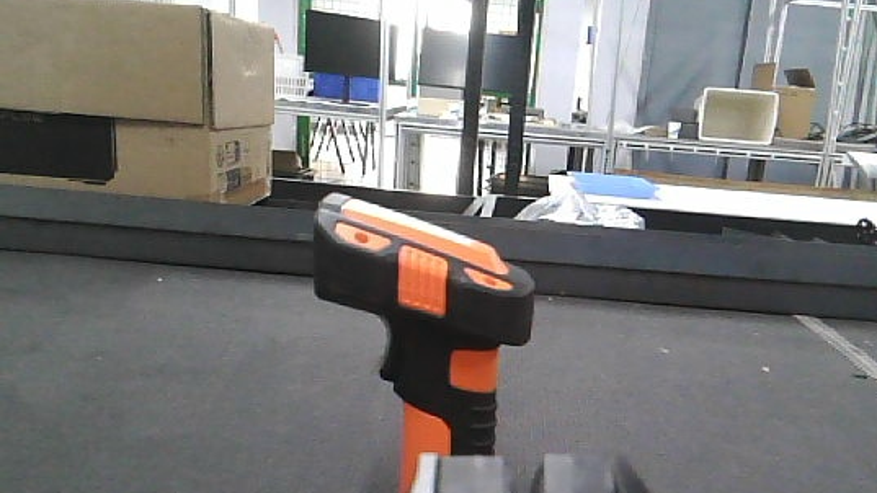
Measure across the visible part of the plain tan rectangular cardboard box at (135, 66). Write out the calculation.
Actual span ≈ 13.0 cm
Opposite edges: (131, 118), (141, 3)
Span in the image = sqrt((141 - 131)^2 + (118 - 3)^2) = 115 px
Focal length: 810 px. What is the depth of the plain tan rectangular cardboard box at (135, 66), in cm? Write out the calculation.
Depth = focal length * actual span / span in the image = 810 * 13.0 / 115 = 91.6 cm
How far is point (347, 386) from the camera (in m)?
0.643
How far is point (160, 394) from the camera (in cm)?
60.4
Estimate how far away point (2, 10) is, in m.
0.909
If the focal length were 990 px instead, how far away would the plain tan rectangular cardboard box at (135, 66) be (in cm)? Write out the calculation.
Depth = focal length * actual span / span in the image = 990 * 13.0 / 115 = 111.9 cm
